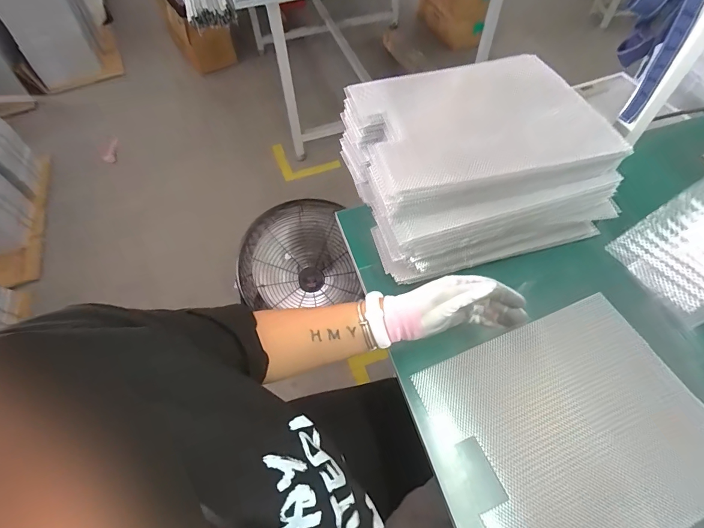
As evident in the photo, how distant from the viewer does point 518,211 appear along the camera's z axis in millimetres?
530

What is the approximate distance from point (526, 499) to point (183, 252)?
1.989m

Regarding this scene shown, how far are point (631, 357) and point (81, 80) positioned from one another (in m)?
2.886

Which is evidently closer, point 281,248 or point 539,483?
point 539,483

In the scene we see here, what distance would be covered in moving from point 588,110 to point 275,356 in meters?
0.560

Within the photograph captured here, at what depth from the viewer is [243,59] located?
2320 mm

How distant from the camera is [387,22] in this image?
2.365 m

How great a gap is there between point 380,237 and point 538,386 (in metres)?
0.324

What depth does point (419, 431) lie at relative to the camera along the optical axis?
49.6 centimetres

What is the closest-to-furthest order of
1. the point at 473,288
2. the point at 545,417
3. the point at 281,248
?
the point at 473,288 < the point at 545,417 < the point at 281,248

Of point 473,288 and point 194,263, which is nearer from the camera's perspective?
point 473,288

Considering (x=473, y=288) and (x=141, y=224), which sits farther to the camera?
(x=141, y=224)

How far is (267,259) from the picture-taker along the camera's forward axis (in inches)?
43.57

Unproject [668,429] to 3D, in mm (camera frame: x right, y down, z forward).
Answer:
(406, 213, 480)

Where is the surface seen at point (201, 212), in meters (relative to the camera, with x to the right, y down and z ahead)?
(-0.820, -0.279, 2.034)

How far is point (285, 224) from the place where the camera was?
1.102 m

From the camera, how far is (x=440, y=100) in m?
0.651

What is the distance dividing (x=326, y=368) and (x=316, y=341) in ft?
2.896

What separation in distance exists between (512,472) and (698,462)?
0.711 feet

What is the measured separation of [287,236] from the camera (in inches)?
43.43

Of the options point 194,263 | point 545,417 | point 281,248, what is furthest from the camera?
point 194,263

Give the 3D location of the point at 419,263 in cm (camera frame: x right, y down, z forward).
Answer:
(9.9, -0.1, 55.5)

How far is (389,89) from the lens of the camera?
644 millimetres
